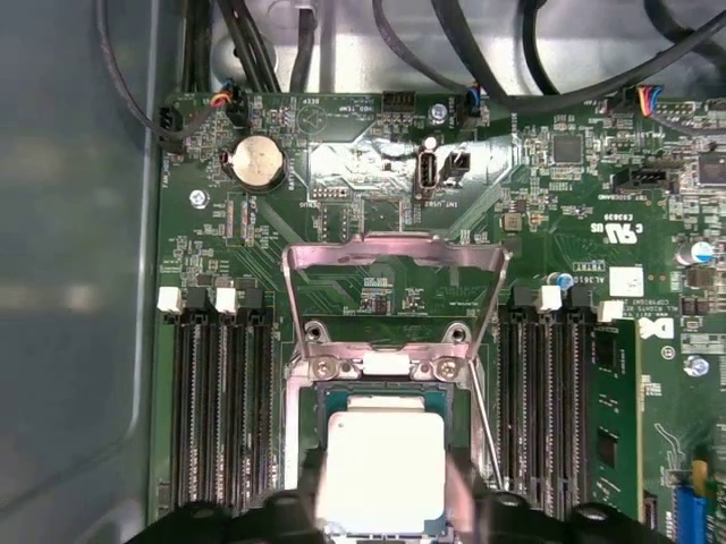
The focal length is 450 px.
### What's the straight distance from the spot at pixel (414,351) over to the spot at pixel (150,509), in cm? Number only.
11.8

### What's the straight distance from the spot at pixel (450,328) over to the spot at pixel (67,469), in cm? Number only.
13.3

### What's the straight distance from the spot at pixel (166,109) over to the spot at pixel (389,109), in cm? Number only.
8.7

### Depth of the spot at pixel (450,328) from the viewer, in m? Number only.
0.173

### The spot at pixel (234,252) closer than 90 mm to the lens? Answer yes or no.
no

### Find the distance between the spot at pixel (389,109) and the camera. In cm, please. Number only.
18.0

